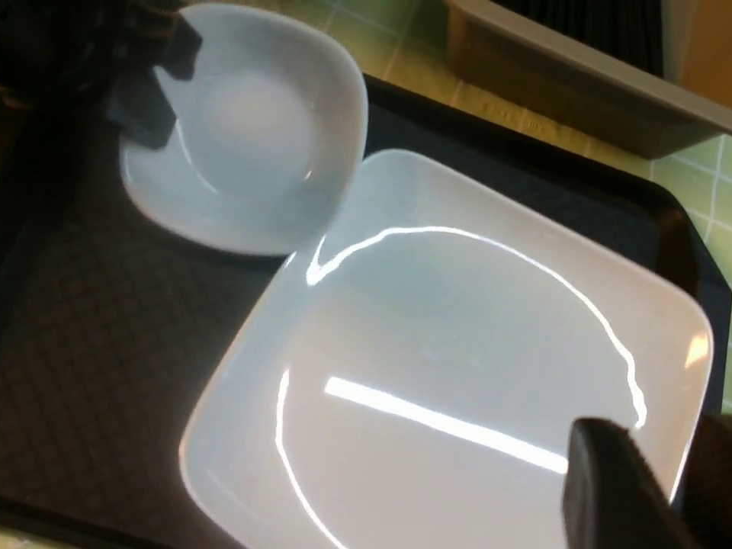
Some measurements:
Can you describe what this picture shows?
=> Two white, rounded-square dishes, one larger than the other, sit on a dark tray on a green and yellow tiled surface, with dark gripper parts at the edges and a brown container at the top right.
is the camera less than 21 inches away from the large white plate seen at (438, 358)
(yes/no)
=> yes
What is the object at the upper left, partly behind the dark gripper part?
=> It is a small white dish with rounded corners.
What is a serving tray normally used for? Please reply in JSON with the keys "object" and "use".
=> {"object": "serving tray", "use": "carrying dishes, food and drinks"}
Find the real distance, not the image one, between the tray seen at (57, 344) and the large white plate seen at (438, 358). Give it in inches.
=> 8.0 inches
